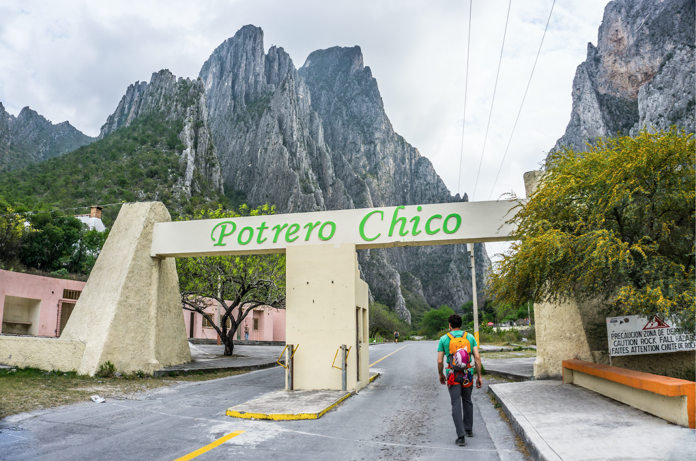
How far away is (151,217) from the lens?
552 inches

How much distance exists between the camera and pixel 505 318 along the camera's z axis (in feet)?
225

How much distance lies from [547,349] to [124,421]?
9750 millimetres

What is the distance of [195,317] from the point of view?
35.1 meters

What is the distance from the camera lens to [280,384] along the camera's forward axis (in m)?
12.3

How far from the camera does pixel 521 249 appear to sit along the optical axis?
27.4 ft

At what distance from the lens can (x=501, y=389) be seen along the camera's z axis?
9.46 meters

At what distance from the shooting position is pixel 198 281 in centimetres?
1981

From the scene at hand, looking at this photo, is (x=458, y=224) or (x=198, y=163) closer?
(x=458, y=224)

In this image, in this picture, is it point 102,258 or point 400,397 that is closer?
point 400,397

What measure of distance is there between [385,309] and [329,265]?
66062 millimetres

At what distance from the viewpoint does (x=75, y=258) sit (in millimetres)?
32062

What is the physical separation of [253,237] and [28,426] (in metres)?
6.84

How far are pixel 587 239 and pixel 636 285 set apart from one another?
1269 millimetres

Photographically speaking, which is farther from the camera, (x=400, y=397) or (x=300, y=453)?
(x=400, y=397)

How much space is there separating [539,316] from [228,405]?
8130mm

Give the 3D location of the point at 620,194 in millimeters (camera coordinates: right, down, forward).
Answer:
(4511, -604, 7250)

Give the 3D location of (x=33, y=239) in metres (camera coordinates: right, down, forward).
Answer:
(-21.20, 0.62, 29.55)

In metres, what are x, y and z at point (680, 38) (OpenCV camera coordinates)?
(54.75, -31.54, 72.12)

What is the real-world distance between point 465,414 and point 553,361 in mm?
6387

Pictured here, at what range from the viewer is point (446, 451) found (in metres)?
5.27

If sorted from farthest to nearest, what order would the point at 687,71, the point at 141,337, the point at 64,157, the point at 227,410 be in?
the point at 687,71, the point at 64,157, the point at 141,337, the point at 227,410

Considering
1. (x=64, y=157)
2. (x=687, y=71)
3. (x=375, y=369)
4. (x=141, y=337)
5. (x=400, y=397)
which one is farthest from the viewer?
(x=687, y=71)
